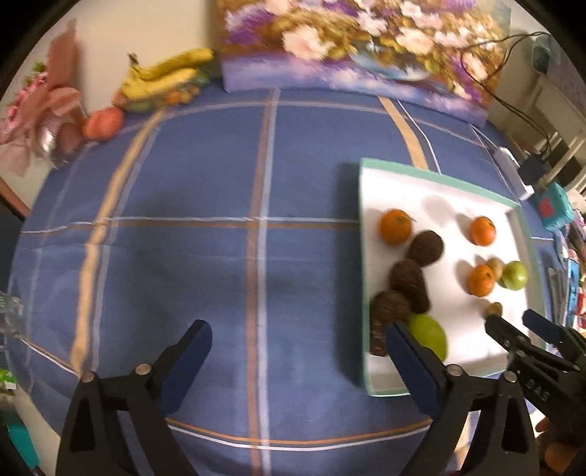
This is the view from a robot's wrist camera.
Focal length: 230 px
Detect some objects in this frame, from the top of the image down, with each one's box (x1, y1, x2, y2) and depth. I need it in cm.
white tray: [360, 159, 544, 396]; 23.8 cm
green lime: [408, 314, 448, 361]; 15.3 cm

